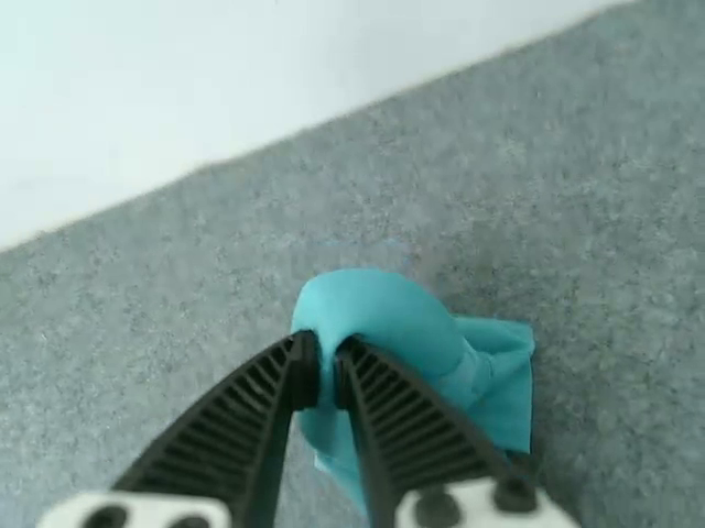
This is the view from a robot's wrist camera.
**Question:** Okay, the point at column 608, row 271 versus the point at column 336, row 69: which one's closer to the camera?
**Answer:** When the point at column 608, row 271 and the point at column 336, row 69 are compared by distance to the camera, the closer is the point at column 608, row 271.

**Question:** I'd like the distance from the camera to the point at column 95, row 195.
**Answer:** The point at column 95, row 195 sits 19 inches from the camera.

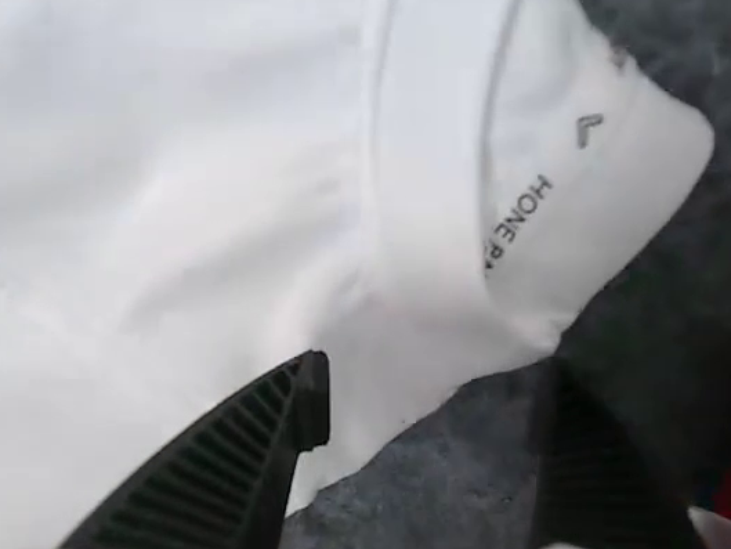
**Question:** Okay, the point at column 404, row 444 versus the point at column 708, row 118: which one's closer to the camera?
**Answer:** When the point at column 404, row 444 and the point at column 708, row 118 are compared by distance to the camera, the closer is the point at column 708, row 118.

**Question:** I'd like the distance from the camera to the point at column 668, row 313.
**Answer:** The point at column 668, row 313 sits 6 inches from the camera.

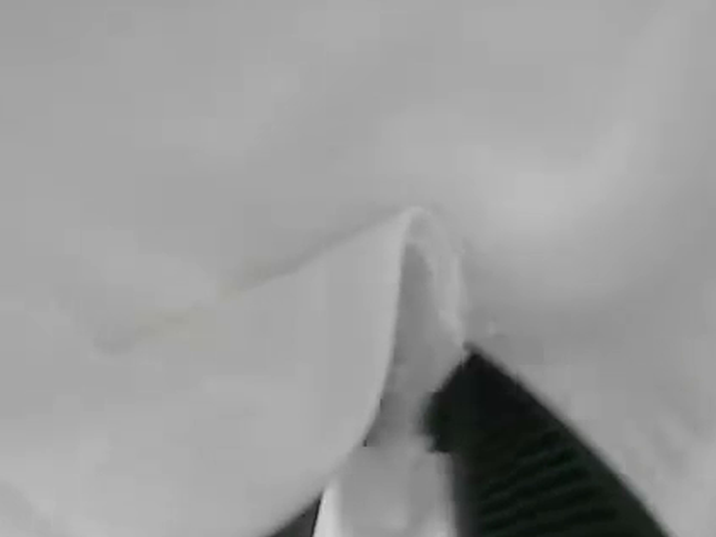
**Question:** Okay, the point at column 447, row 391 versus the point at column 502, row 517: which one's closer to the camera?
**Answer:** When the point at column 447, row 391 and the point at column 502, row 517 are compared by distance to the camera, the closer is the point at column 502, row 517.

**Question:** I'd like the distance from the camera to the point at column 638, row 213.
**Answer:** The point at column 638, row 213 sits 5 inches from the camera.

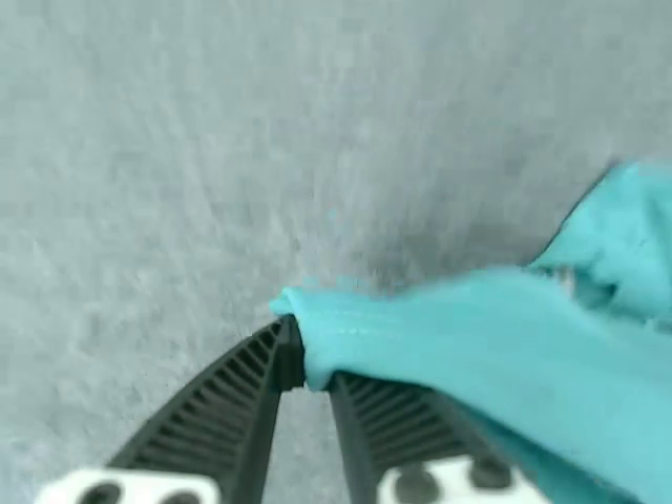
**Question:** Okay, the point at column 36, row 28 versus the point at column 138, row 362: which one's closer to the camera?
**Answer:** When the point at column 36, row 28 and the point at column 138, row 362 are compared by distance to the camera, the closer is the point at column 138, row 362.

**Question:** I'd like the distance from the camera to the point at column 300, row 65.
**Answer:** The point at column 300, row 65 sits 11 inches from the camera.

